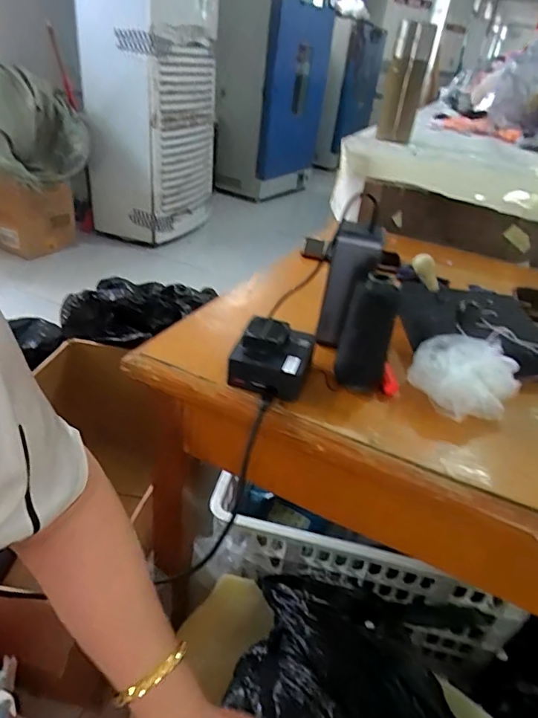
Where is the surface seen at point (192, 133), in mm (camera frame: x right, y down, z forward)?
(-363, -1075, 2278)

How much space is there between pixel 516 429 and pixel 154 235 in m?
1.99

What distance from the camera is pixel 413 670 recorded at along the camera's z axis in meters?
0.55

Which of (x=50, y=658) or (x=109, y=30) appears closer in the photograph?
(x=50, y=658)

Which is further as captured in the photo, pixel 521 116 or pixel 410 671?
pixel 521 116

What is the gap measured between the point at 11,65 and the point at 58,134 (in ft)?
1.07

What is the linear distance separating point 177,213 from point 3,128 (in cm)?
78.7

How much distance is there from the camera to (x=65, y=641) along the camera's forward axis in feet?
1.97

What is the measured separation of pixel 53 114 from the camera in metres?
1.86

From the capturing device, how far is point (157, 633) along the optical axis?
1.165 feet

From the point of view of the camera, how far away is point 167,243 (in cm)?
221.5

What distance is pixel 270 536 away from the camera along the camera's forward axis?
700 mm

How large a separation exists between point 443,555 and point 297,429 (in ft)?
0.57

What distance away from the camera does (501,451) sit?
422 mm

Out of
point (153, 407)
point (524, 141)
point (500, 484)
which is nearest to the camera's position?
point (500, 484)

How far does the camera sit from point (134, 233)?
2.20 metres

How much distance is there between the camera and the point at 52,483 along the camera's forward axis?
298 millimetres

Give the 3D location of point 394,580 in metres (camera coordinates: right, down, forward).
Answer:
(0.188, 0.331, 0.714)

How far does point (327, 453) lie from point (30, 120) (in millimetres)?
1985

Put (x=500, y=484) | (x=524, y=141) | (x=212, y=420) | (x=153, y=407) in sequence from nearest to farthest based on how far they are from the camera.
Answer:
1. (x=500, y=484)
2. (x=212, y=420)
3. (x=153, y=407)
4. (x=524, y=141)

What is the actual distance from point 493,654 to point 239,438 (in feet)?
2.03

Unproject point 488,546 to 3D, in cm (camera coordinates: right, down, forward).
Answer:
(17.9, 15.3, 39.0)

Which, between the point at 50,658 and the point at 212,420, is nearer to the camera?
the point at 212,420
